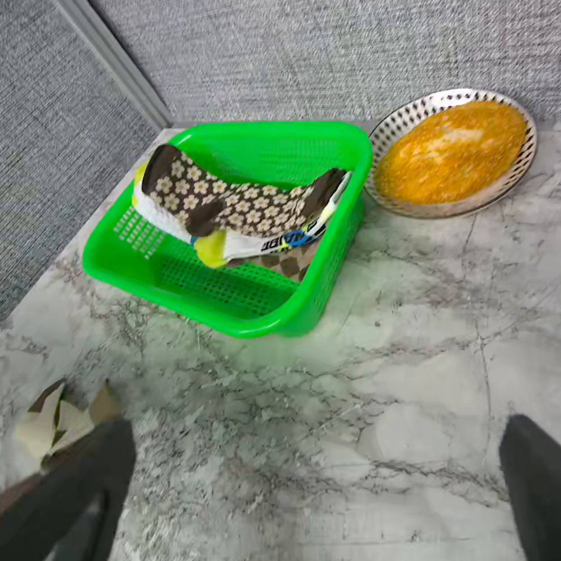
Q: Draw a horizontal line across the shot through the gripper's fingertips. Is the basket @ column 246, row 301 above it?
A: Yes.
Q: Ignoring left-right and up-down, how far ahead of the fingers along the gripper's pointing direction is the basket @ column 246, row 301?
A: Roughly 338 mm.
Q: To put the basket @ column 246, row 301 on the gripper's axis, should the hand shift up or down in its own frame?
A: Shift down.
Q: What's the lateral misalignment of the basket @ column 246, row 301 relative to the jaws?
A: Around 95 mm left.
